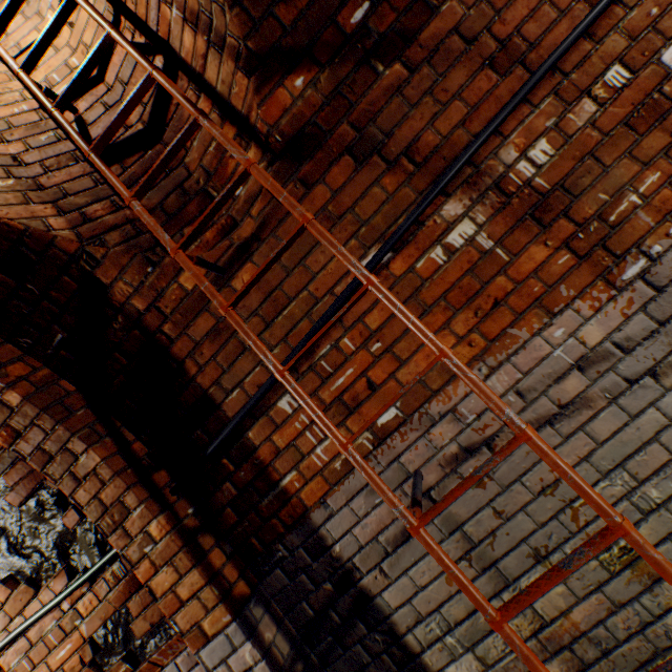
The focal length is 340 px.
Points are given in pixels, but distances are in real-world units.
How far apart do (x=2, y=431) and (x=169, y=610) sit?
3.53 feet

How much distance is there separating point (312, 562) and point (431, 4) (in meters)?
2.43

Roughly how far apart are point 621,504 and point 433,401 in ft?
2.54

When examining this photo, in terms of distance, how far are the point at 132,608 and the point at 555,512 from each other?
6.81ft

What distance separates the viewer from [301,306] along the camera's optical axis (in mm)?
1554

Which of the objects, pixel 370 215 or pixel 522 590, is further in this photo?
pixel 370 215

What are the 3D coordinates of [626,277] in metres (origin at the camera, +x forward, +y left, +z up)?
(1.30, -1.12, 0.22)

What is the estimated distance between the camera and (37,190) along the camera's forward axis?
1.55 metres

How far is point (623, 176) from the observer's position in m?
1.30

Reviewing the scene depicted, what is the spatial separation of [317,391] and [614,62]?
178cm

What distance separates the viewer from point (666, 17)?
1.27m

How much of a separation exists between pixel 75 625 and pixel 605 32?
375 cm

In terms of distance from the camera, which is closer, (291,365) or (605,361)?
(291,365)

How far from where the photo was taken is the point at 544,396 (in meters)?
1.35

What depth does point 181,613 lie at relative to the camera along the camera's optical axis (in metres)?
1.46

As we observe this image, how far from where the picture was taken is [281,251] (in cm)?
117

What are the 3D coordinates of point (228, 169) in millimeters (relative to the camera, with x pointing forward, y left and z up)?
(1545, 495, 765)

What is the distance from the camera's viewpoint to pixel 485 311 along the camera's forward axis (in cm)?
141

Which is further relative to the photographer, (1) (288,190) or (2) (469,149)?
(1) (288,190)

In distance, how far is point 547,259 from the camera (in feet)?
4.45

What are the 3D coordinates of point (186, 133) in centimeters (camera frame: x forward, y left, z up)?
(129, 57, 77)
